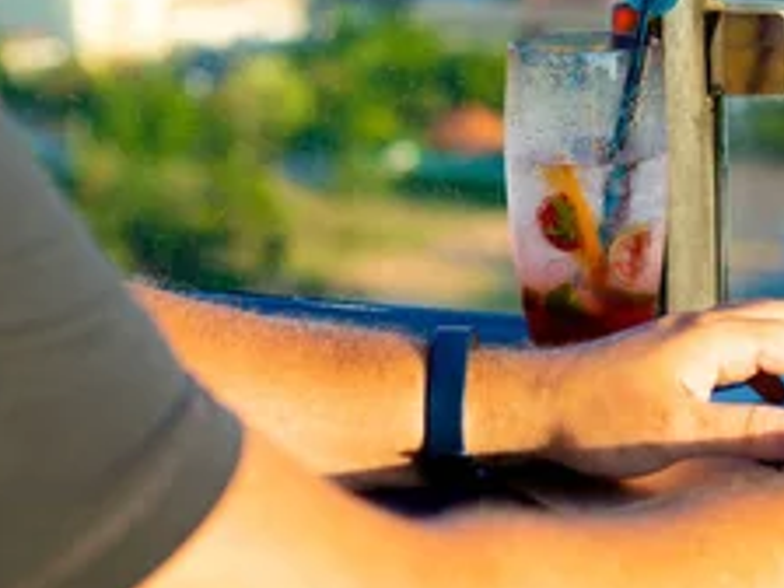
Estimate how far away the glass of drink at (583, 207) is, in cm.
160.5
